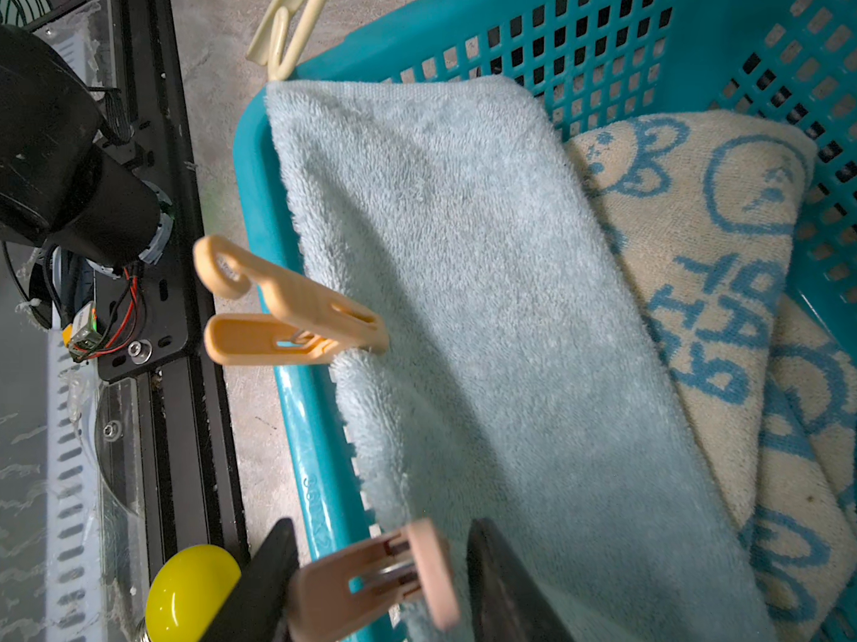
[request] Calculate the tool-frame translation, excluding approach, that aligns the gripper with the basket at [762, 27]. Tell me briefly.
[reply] It's 17.8 centimetres right and 10.5 centimetres up.
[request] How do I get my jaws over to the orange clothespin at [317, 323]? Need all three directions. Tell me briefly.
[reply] That's 1.4 centimetres left, 3.7 centimetres up and 2.7 centimetres forward.
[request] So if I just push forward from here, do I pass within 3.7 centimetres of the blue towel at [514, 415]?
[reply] no
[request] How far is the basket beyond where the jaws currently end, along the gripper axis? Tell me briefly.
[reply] 16.6 centimetres.
